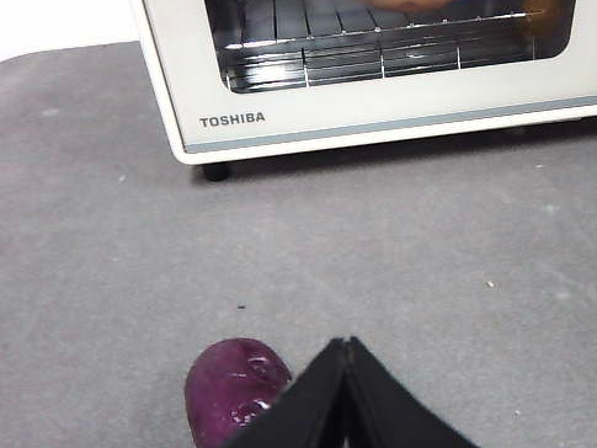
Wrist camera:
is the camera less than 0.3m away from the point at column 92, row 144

No.

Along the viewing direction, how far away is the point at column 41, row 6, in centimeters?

Roughly 73.6cm.

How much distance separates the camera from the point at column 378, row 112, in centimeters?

Roughly 37.5cm.

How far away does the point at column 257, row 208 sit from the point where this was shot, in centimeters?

Roughly 38.4cm.

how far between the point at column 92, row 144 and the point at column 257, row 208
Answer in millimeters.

Roughly 199mm.

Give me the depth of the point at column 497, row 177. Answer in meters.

Roughly 0.375m.

